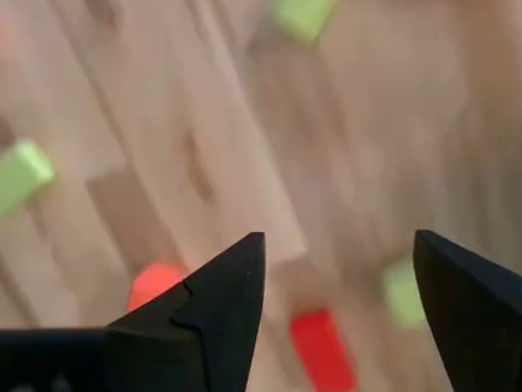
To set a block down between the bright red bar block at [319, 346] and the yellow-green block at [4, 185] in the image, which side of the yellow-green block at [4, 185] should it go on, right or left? right
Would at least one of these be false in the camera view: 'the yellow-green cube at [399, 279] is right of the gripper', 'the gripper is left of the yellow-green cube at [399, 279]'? no
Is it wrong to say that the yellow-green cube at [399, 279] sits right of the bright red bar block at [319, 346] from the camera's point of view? no
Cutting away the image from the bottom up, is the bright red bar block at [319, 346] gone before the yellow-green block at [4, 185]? yes
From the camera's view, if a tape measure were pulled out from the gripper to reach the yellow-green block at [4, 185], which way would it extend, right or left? left
